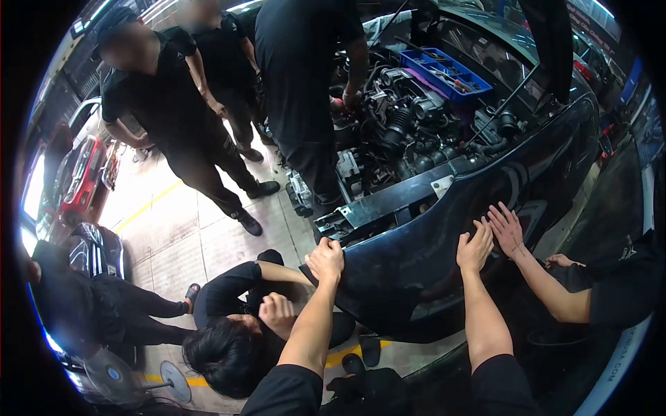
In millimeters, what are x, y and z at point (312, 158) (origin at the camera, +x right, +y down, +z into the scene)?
(-115, -152, 714)

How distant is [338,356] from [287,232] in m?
0.933

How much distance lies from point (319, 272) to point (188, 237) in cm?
164.8

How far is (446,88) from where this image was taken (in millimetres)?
835

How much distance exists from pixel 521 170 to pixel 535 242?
36.5cm

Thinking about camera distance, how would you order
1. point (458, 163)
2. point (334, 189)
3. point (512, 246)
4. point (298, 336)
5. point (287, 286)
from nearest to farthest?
point (298, 336) < point (512, 246) < point (458, 163) < point (334, 189) < point (287, 286)

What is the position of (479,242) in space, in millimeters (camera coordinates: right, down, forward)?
(353, 108, 476)

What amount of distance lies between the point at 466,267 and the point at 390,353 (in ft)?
3.510

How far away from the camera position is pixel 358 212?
62.4cm

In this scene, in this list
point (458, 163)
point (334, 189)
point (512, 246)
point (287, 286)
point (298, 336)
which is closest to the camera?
point (298, 336)

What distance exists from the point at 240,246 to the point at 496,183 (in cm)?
167.2

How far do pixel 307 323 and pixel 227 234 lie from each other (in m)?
1.464

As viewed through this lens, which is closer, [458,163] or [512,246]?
[512,246]

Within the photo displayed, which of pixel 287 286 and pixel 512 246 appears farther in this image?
pixel 287 286

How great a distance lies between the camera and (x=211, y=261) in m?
1.401

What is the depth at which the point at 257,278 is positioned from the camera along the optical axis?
0.821m

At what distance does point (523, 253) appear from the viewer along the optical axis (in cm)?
45.1

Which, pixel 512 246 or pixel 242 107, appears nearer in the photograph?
pixel 512 246

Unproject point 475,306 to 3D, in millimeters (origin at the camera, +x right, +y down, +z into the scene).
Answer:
(277, 223, 352)

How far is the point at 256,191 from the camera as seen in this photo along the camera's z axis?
1.534 meters

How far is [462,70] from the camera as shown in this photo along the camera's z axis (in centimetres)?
92.5

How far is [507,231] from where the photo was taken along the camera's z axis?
0.488 metres

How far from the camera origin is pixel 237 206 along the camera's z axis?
4.417 feet
